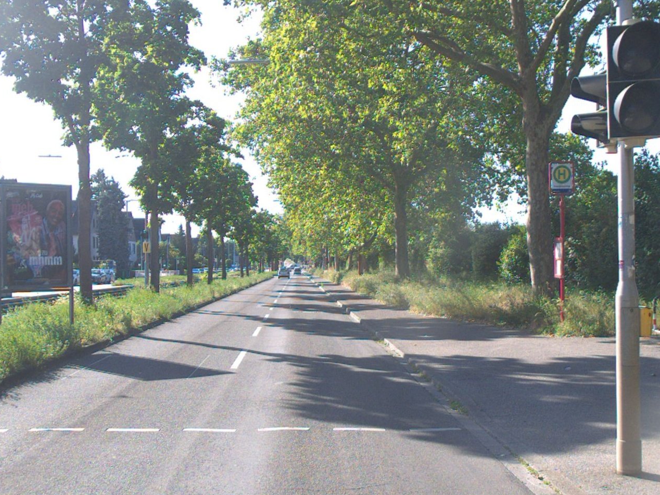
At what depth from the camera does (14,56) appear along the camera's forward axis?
1806 cm

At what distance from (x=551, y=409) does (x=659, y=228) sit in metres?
17.2

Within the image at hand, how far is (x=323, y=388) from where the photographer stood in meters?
10.6

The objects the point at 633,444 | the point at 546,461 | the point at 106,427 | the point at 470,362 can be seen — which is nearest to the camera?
the point at 633,444

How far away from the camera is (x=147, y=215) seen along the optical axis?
98.4ft

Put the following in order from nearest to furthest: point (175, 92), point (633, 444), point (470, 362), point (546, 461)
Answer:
1. point (633, 444)
2. point (546, 461)
3. point (470, 362)
4. point (175, 92)

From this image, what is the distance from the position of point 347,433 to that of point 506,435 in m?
1.44

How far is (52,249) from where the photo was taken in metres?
16.1

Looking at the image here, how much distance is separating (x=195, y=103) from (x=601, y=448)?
83.9 ft

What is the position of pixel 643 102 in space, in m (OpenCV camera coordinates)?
(2.16, -0.95, 5.84)

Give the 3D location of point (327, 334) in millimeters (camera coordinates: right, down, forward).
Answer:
(-64, 1892, 19003)

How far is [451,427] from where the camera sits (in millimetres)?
7998

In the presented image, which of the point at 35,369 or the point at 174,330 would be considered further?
the point at 174,330

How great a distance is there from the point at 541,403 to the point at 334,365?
15.0 ft

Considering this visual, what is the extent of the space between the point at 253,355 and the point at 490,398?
6184 millimetres

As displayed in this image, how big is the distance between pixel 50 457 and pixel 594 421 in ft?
16.0

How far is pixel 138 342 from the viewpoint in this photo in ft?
56.1

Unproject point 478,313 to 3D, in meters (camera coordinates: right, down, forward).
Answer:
(3.75, 1.59, 21.37)

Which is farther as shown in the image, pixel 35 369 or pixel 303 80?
pixel 303 80

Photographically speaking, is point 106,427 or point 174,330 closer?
point 106,427

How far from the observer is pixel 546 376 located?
35.6ft

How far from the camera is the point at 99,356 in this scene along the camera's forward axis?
47.1 ft

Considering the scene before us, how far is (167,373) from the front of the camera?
12.1m
